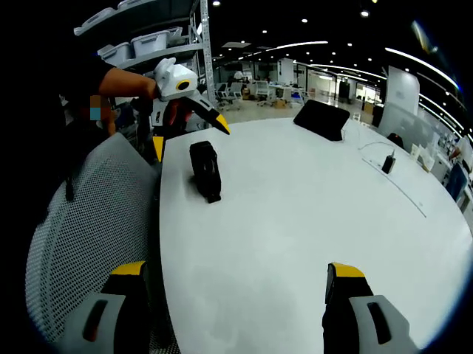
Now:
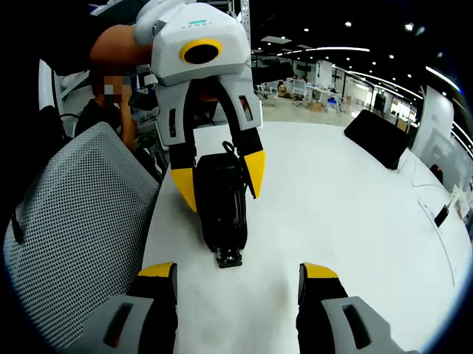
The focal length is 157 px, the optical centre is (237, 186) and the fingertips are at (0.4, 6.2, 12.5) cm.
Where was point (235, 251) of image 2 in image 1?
[216, 195]
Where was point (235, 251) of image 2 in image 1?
[216, 195]
